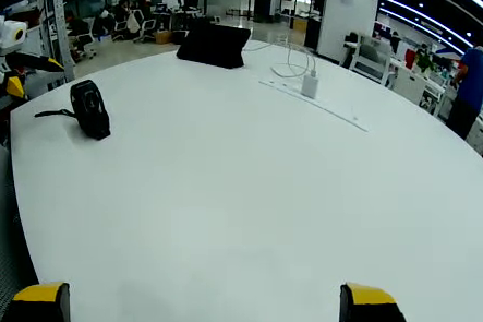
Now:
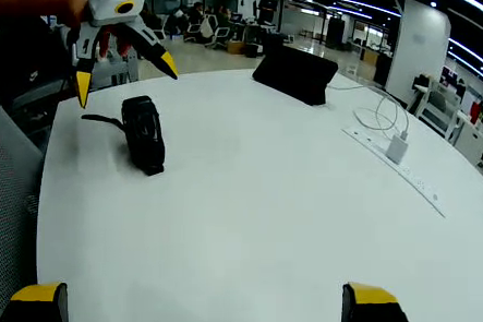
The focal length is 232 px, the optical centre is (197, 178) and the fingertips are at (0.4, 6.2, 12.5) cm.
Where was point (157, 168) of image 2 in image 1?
[105, 132]
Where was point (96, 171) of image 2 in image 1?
[56, 149]
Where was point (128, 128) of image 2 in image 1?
[77, 105]
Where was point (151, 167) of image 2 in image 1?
[100, 132]
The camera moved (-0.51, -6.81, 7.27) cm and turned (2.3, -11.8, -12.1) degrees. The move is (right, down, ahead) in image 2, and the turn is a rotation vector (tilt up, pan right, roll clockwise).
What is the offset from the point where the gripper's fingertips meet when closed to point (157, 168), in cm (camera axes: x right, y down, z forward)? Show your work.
Same point in image 1: (105, 132)
Lens distortion: too large to triangulate
Depth ≈ 30.7 cm
Right of the camera = (x − centre x) × depth / focal length = (157 − 197) × 30.7 / 232 = -5.3 cm
Down from the camera = (y − centre y) × depth / focal length = (168 − 178) × 30.7 / 232 = -1.3 cm
Offset = (right, down, depth) − fingertips = (-5.3, -1.3, 30.7) − (0.4, 6.2, 12.5) = (-5.7, -7.5, 18.2) cm
Is that point where the fingertips would close? no
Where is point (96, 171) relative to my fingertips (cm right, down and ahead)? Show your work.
Same point in image 1: (56, 149)
Lens distortion: too large to triangulate
Depth ≈ 31.6 cm
Right of the camera ≈ -14.7 cm
Down from the camera ≈ -0.9 cm
Offset = (right, down, depth) − fingertips = (-14.7, -0.9, 31.6) − (0.4, 6.2, 12.5) = (-15.1, -7.1, 19.1) cm
Is that point where the fingertips would close? no
